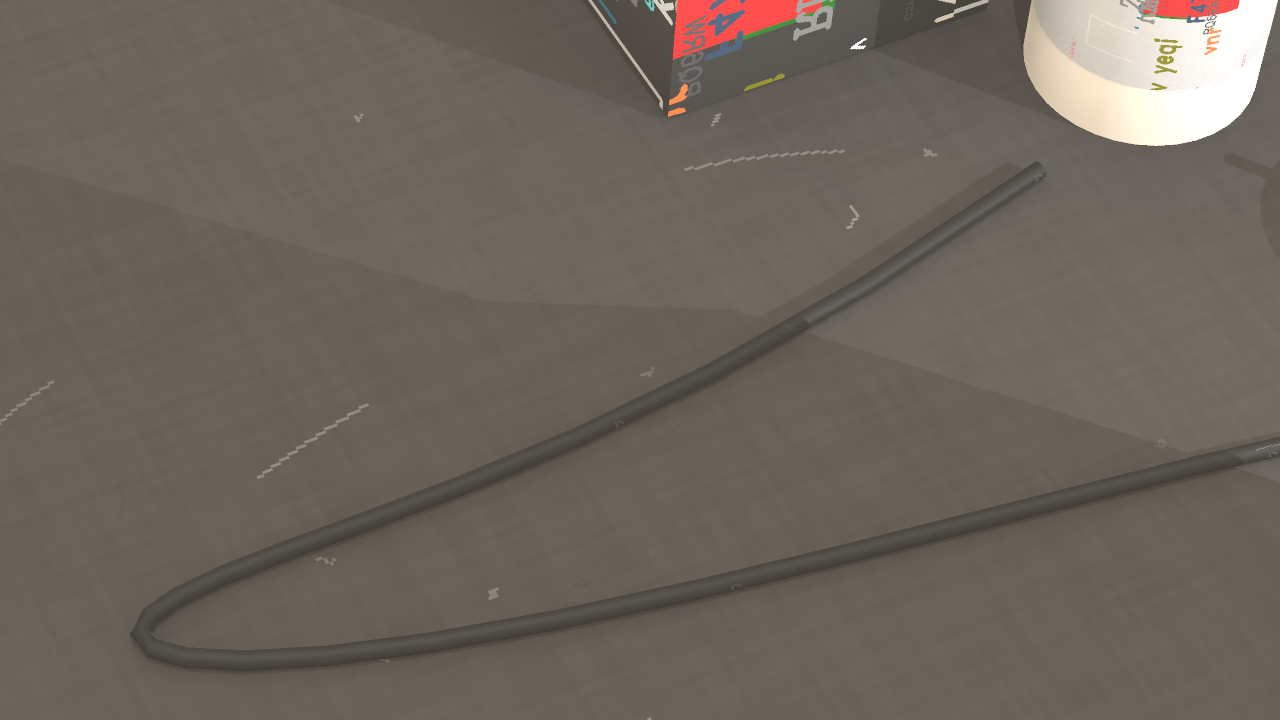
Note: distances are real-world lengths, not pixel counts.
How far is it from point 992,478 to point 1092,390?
28 mm

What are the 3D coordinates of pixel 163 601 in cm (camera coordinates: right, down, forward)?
(-8.0, 4.0, 63.1)

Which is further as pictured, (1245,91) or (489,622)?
(1245,91)

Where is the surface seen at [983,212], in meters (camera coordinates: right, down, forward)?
(0.064, -0.027, 0.699)

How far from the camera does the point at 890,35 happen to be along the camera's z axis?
2.389 feet

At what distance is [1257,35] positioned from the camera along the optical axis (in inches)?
27.75

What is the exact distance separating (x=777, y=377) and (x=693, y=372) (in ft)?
0.05

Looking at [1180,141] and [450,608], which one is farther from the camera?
[1180,141]

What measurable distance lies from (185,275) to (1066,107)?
0.17m

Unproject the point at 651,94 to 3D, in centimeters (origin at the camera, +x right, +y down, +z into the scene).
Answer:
(0.2, -5.1, 71.7)

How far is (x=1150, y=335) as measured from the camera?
68.5 centimetres

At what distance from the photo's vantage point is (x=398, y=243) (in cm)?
69.0

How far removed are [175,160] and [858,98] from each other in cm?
13.0

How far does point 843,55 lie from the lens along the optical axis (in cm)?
72.6

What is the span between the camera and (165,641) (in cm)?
62.6

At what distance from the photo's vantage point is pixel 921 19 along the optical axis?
0.73 meters

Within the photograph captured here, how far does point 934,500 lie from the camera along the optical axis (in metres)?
0.66

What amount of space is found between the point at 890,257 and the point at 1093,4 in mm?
60

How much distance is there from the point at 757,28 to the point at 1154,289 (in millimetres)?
89

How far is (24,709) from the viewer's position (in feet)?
2.03
